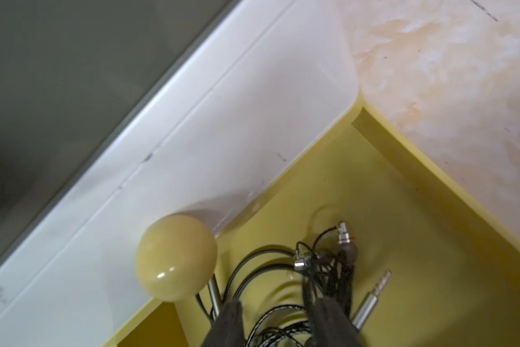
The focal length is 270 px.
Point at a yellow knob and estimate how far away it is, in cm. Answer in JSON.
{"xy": [176, 258], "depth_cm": 9.4}
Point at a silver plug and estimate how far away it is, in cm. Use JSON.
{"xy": [372, 299], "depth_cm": 16.0}
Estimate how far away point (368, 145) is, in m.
0.184
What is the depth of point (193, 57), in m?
0.069
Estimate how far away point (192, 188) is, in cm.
10.1
